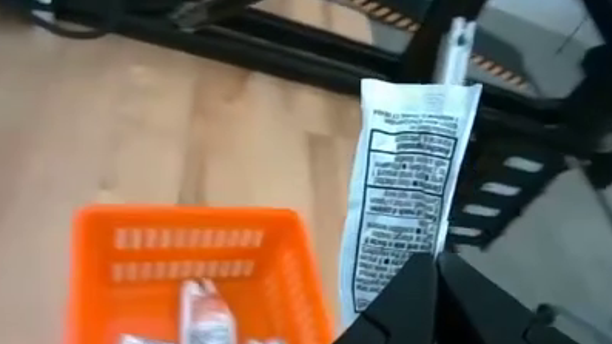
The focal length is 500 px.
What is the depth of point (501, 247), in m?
1.789
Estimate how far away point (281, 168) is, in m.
0.384
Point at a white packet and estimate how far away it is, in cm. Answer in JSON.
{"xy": [418, 116], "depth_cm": 11.6}
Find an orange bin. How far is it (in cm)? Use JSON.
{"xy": [147, 247], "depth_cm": 25.5}
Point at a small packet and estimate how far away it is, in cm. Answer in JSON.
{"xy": [208, 338], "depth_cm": 26.1}
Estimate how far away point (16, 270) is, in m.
0.254
